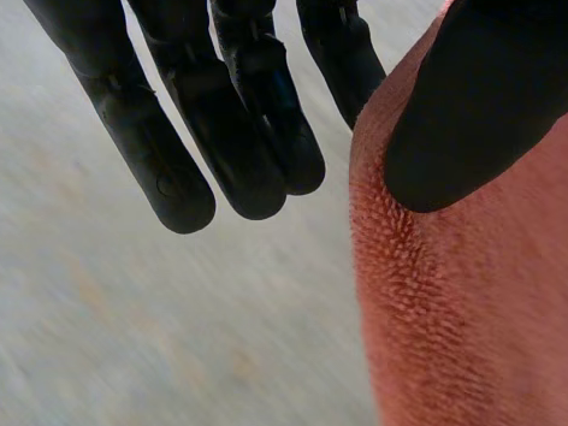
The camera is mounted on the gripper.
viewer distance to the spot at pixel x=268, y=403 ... 54.0 centimetres
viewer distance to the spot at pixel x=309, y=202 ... 61.5 centimetres
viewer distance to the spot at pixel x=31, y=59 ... 70.2 centimetres
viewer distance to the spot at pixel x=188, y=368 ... 55.7 centimetres
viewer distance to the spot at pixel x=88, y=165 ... 64.6 centimetres
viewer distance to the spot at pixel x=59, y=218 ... 62.3 centimetres
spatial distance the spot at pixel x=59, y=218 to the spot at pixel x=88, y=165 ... 7.9 centimetres
